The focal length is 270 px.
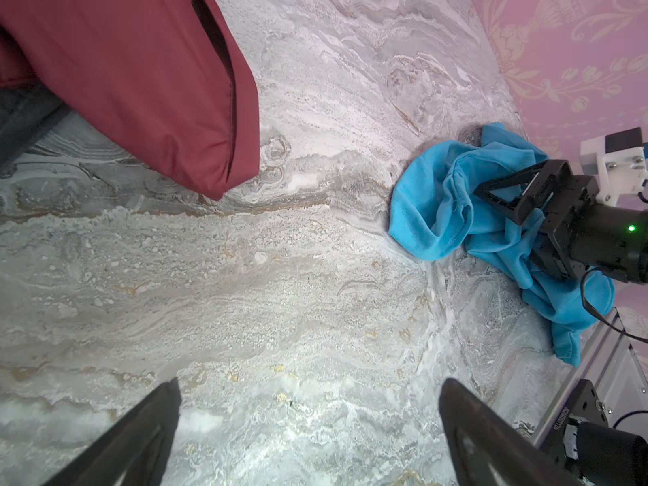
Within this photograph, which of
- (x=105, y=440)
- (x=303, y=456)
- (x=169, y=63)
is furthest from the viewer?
(x=303, y=456)

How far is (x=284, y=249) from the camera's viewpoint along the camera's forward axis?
0.771 feet

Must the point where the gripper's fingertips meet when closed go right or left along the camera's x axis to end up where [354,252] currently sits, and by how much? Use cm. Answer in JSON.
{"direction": "right", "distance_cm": 3.5}

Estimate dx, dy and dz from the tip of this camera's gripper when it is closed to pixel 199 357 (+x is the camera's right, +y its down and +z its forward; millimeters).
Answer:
(-82, 25, 92)

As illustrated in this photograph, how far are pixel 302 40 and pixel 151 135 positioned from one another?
0.755 ft

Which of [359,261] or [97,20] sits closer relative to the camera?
[97,20]

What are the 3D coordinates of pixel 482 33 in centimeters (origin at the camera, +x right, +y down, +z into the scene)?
(29.7, -37.1, 52.5)

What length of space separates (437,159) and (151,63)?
0.318m

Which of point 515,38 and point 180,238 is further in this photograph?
point 515,38

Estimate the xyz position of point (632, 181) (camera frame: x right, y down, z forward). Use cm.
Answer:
(32.3, -6.1, 30.3)

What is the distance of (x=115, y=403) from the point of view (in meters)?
0.159

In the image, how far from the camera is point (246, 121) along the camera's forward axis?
179 millimetres

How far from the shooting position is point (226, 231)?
213mm

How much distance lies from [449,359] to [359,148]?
23.7cm

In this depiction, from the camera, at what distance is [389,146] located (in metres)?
0.330

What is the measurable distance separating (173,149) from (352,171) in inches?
7.30

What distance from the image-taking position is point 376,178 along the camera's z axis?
307 millimetres

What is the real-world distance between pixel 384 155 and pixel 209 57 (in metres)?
0.220

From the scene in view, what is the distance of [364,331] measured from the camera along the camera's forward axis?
0.849 feet

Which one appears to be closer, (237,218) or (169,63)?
(169,63)

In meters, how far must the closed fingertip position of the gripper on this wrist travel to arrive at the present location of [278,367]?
0.129

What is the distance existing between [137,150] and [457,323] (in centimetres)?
34.0

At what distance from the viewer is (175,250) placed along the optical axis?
7.56 inches

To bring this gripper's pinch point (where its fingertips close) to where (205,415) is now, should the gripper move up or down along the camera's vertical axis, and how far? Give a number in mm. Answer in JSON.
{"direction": "down", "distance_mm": 60}

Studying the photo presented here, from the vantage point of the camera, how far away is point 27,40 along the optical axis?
0.332 feet

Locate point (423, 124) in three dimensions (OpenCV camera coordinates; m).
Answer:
(0.132, -0.149, 0.372)

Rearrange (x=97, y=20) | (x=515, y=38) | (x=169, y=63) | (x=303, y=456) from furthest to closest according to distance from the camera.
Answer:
1. (x=515, y=38)
2. (x=303, y=456)
3. (x=169, y=63)
4. (x=97, y=20)
